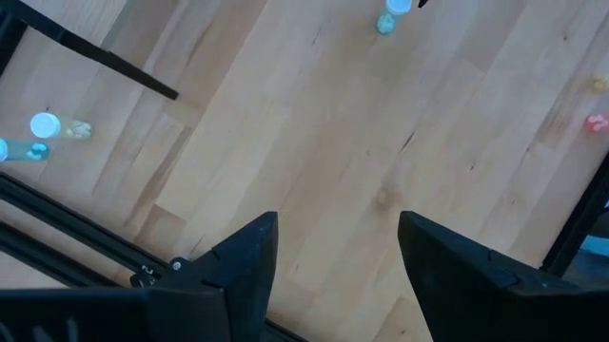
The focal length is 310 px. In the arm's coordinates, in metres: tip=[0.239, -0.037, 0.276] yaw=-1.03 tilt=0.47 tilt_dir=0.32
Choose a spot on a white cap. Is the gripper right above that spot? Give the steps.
White cap: at (45, 123)
Going straight down, the gripper lands at: (291, 214)
Offset right in the picture ≈ -0.263 m
Offset up in the picture ≈ 0.095 m
Picture right, in the arm's axes = (cos(yaw), sin(yaw)) = (cos(-1.03), sin(-1.03)) = (0.515, -0.857)
Picture up, in the arm's axes = (-sin(yaw), cos(yaw)) = (0.857, 0.515)
Move = offset right * picture right + offset up * picture up = -0.263 * (0.515, -0.857) + 0.095 * (0.857, 0.515) = (-0.054, 0.274) m
Target = tip + move = (0.239, -0.037) + (-0.054, 0.274) = (0.185, 0.237) m
Length of the move = sqrt((-0.054)^2 + 0.274^2) = 0.279 m
Lined up (within 0.02 m)? 0.279 >= 0.02, so no
